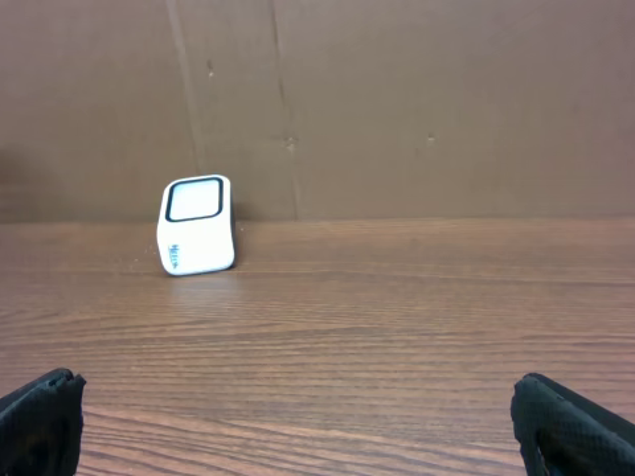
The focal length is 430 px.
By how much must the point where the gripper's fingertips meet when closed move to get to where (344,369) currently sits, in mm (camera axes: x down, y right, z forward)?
(76, 25, 265)

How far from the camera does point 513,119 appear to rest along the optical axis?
545 millimetres

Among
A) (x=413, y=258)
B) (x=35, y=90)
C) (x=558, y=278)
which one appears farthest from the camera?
(x=35, y=90)

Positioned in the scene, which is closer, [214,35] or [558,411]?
[558,411]

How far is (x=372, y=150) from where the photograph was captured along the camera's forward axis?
594mm

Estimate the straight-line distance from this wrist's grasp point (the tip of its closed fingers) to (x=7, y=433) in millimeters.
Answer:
56

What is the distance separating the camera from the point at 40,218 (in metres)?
0.765

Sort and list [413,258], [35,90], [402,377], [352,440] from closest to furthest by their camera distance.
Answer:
1. [352,440]
2. [402,377]
3. [413,258]
4. [35,90]

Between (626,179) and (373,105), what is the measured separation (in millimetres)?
336

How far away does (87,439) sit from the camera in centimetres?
31.5

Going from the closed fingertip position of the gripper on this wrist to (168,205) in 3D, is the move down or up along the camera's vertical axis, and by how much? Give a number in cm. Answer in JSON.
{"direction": "up", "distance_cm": 7.6}

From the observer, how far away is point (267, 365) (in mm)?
371

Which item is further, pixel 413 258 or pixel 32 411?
pixel 413 258

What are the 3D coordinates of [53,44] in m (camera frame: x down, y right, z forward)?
(-0.285, -0.388, 0.616)

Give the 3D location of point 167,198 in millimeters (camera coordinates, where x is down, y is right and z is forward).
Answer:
(-51, -195, 552)

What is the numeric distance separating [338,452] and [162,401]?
0.151 meters

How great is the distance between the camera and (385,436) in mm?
297

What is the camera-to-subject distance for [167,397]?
1.139 feet

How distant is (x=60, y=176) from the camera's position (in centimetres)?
71.5

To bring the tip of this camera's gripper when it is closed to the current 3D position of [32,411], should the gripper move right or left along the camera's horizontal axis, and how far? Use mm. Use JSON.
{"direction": "left", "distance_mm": 50}

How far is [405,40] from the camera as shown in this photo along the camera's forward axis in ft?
1.735

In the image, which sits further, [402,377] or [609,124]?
[609,124]

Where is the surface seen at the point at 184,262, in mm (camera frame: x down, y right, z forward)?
(30, -162, 519)

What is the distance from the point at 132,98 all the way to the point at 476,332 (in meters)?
0.562

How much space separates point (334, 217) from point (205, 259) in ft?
0.699

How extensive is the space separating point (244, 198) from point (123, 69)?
25.4 centimetres

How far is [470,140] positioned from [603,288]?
9.44 inches
